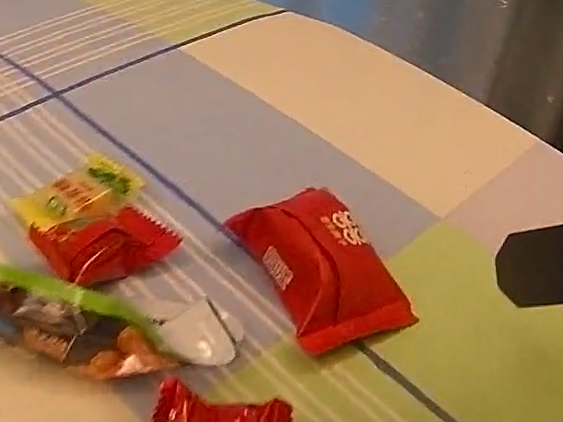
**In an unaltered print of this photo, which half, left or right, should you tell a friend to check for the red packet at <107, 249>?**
left

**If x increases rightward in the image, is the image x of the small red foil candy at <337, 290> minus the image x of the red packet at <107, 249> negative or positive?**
positive

